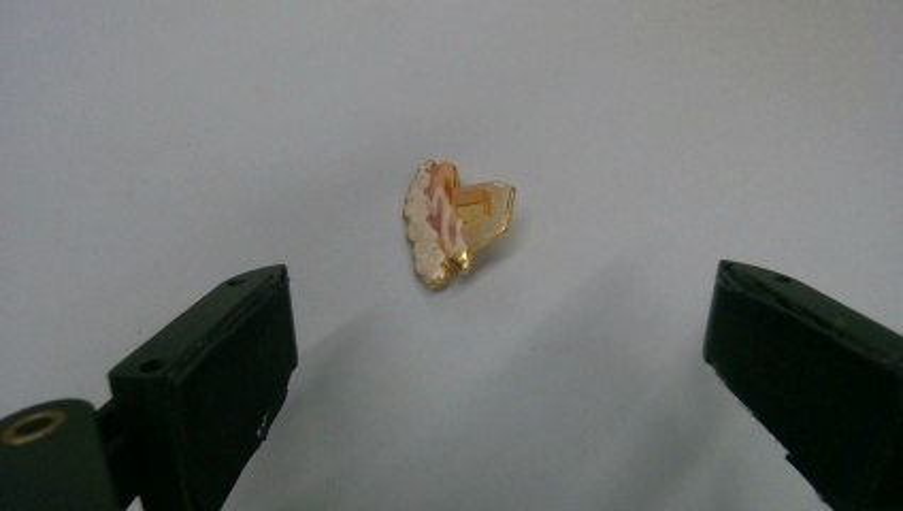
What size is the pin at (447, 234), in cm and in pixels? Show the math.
Physical span: about 2.9 cm
Opposite edges: (428, 285), (466, 187)
Apparent span = sqrt((466 - 428)^2 + (285 - 187)^2) = 105 px
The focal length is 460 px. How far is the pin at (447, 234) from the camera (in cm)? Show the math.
Depth = focal length * physical span / apparent span = 460 * 2.9 / 105 = 12.7 cm
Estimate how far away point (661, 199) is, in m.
0.141
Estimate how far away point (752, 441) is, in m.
0.107
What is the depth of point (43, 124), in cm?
14.9
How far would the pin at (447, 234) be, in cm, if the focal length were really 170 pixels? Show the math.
Depth = focal length * physical span / apparent span = 170 * 2.9 / 105 = 4.7 cm
